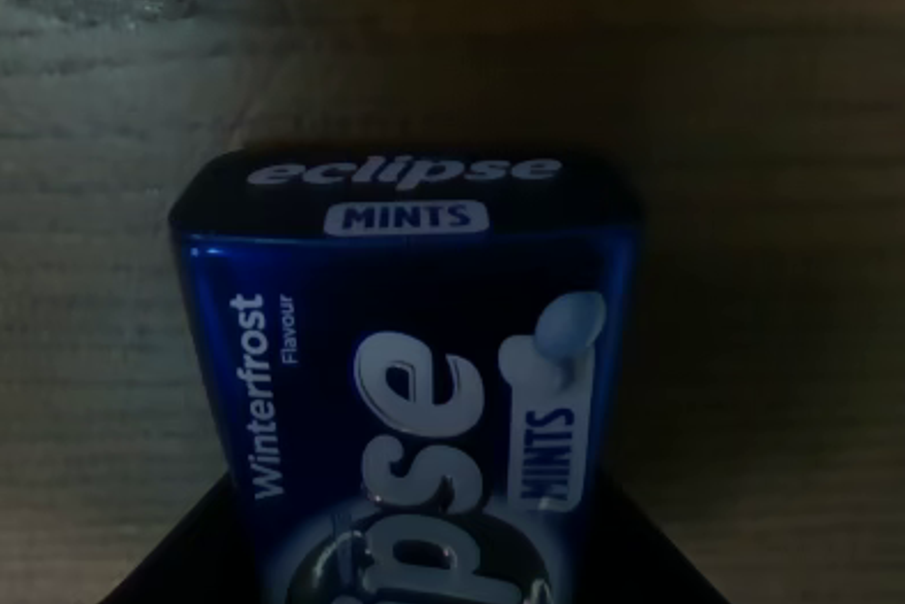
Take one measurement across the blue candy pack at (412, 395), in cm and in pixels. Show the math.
Real span ≈ 3.5 cm
Opposite edges: (210, 395), (609, 395)
Span in pixels = 609 − 210 = 399 px
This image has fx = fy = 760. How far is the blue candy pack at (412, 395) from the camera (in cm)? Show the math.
Depth = focal length × real span ÷ span in pixels = 760 × 3.5 ÷ 399 = 6.7 cm
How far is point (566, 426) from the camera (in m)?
0.065
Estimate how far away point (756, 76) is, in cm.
8.0
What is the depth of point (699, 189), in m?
0.085
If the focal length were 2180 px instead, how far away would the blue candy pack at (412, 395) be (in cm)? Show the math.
Depth = focal length × real span ÷ span in pixels = 2180 × 3.5 ÷ 399 = 19.1 cm
